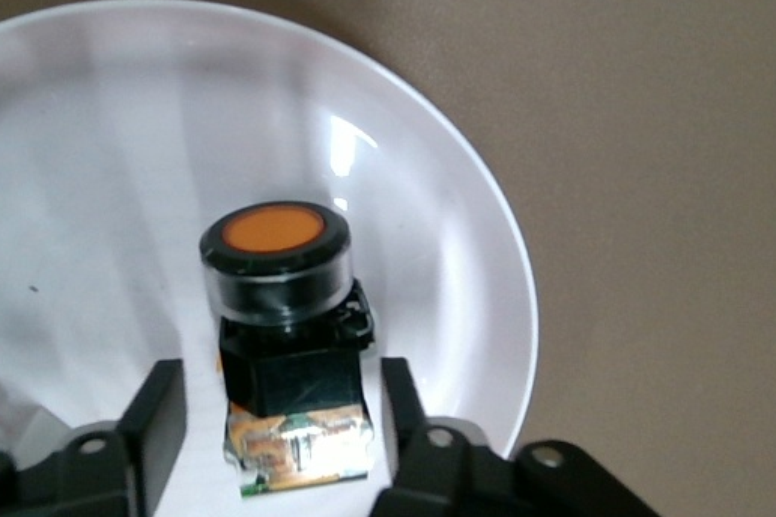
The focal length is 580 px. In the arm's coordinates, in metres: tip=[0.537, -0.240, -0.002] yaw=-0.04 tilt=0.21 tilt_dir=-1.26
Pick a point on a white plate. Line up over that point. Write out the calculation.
White plate: at (60, 152)
Going straight down, the gripper lands at: (281, 385)
Offset right in the picture ≈ -0.051 m
Offset up in the picture ≈ 0.070 m
Picture right, in the arm's axes = (cos(yaw), sin(yaw)) = (cos(-0.04), sin(-0.04)) = (0.999, -0.040)
Picture up, in the arm's axes = (-sin(yaw), cos(yaw)) = (0.040, 0.999)
Move = offset right × picture right + offset up × picture up = -0.051 × (0.999, -0.040) + 0.070 × (0.040, 0.999) = (-0.048, 0.072) m
Goal = tip + move = (0.537, -0.240) + (-0.048, 0.072) = (0.489, -0.168) m
Length of the move = √((-0.048)² + 0.072²) = 0.087 m
Lined up already (within 0.02 m)? 0.087 ≥ 0.02, so no
